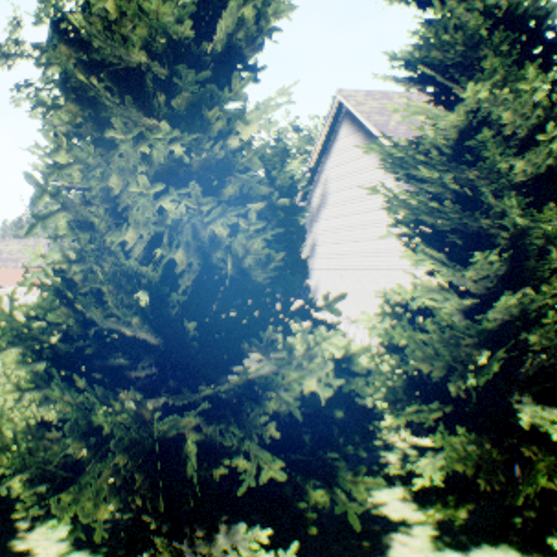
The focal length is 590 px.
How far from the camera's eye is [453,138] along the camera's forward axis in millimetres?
9658

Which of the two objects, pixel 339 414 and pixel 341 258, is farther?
pixel 341 258

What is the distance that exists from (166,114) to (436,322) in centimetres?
565

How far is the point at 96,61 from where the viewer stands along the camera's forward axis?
7.26 m

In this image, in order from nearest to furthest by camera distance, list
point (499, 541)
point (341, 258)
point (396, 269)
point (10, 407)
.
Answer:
point (499, 541) → point (10, 407) → point (396, 269) → point (341, 258)

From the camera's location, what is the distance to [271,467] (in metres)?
6.81

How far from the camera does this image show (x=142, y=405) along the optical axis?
7.28 m

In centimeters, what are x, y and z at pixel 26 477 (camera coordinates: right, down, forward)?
(-336, 259, 777)

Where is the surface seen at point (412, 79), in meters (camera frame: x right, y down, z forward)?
(2.32, -3.62, 10.81)

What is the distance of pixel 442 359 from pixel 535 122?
12.5 ft

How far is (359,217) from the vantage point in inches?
1031

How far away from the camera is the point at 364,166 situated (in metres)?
25.5

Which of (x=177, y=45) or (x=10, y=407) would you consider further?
(x=10, y=407)

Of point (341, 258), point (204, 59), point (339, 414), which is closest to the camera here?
point (204, 59)

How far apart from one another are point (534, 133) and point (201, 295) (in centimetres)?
570

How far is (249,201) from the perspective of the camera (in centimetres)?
762

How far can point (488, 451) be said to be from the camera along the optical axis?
9473mm

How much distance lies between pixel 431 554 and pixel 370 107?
1859cm

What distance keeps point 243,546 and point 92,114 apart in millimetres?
5451

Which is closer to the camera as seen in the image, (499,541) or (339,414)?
(339,414)

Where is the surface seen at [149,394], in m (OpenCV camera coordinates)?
(-1.76, 1.49, 7.97)

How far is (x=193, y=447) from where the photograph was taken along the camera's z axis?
628 centimetres

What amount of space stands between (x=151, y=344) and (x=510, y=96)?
6.58m
